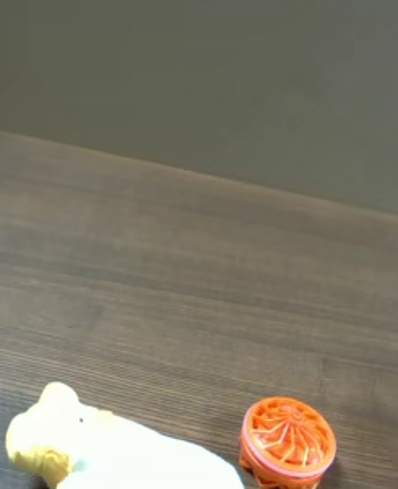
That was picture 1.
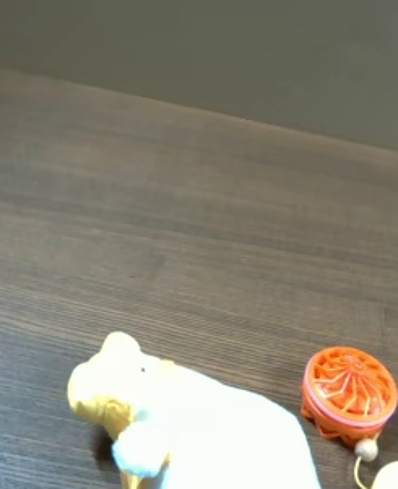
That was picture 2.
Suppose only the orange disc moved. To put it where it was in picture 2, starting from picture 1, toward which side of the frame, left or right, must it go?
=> Right.
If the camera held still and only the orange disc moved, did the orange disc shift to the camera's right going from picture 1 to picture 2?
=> Yes.
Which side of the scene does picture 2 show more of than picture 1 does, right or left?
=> Left.
